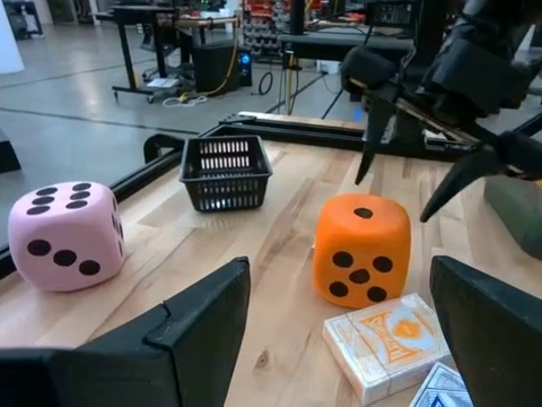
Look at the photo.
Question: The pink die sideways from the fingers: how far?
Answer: left: 8.7 inches

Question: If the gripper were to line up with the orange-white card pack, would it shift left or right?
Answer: right

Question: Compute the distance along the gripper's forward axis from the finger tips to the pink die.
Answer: 7.4 inches

